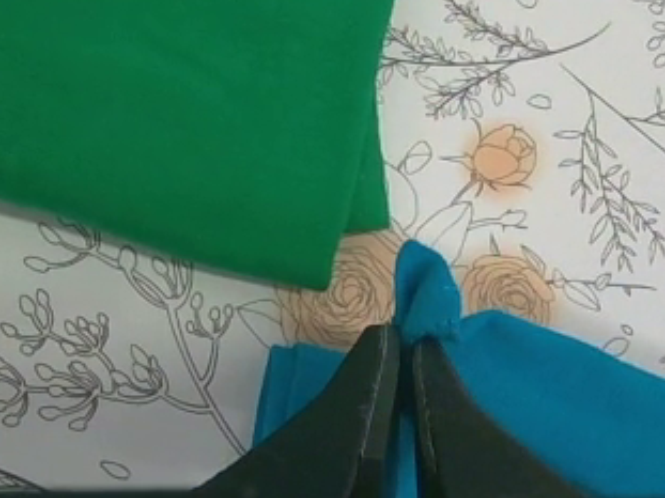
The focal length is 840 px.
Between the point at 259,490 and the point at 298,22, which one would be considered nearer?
the point at 259,490

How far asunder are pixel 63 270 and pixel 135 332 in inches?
0.85

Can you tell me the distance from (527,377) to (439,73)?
0.084 metres

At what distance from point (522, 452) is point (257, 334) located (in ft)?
0.400

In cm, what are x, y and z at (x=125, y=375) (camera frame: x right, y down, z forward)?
(-4.7, 2.9, 19.7)

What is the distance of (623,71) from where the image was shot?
0.236m

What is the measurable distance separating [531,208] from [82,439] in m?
0.126

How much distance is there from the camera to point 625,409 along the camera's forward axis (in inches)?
8.62

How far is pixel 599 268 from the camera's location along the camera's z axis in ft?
0.738

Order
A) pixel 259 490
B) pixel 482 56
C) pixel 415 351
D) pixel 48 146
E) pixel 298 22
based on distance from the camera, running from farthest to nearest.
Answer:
1. pixel 482 56
2. pixel 298 22
3. pixel 48 146
4. pixel 415 351
5. pixel 259 490

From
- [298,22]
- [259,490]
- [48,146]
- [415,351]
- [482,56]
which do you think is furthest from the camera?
[482,56]

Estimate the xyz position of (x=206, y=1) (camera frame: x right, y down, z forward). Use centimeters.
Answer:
(-2.8, -5.6, 19.3)

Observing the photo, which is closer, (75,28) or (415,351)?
(415,351)

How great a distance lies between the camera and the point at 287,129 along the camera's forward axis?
196 mm

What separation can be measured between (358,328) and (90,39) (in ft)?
0.296

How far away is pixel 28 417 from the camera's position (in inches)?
7.55

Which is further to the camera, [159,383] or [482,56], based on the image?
[482,56]

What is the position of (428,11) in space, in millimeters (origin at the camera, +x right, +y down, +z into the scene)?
(26, -64, 226)

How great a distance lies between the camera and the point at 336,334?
0.208 meters

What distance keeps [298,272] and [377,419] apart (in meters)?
0.099

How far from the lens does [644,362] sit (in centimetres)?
22.3

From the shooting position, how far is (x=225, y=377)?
201 mm

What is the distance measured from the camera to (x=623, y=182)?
0.230 meters
